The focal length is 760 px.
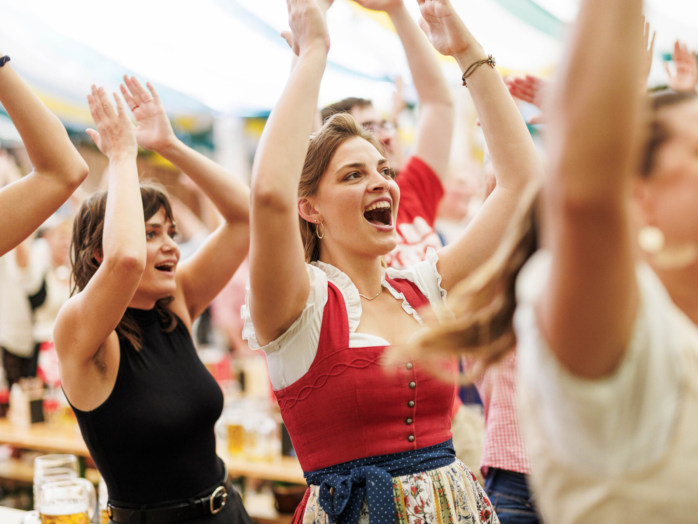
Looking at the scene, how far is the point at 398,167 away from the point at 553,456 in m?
2.01

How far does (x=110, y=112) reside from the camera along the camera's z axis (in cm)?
185

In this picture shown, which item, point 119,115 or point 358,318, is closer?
point 358,318

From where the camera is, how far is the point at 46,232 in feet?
19.0

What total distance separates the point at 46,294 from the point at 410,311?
4.24 meters

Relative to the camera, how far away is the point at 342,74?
5632mm

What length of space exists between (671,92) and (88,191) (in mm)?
6659

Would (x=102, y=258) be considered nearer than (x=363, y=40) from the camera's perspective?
Yes

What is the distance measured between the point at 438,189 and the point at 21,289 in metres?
3.63

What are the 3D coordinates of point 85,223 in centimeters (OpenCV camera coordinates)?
(-68, -10, 200)

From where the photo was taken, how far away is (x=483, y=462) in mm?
2009

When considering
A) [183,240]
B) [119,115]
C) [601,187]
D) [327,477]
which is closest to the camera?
[601,187]

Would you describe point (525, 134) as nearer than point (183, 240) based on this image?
Yes

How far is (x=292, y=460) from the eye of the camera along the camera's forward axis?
10.2 feet

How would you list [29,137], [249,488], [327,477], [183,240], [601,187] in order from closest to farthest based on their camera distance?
1. [601,187]
2. [327,477]
3. [29,137]
4. [249,488]
5. [183,240]

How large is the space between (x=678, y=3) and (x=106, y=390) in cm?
434

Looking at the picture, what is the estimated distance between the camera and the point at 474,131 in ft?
27.1

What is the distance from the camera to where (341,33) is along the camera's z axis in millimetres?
5251

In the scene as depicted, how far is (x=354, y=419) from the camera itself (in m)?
1.28

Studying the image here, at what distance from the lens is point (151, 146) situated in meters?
2.02

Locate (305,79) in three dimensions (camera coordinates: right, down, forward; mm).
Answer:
(-69, -291, 1231)

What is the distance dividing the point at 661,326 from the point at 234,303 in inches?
211

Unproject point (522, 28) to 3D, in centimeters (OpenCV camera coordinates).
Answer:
(116, -155, 510)
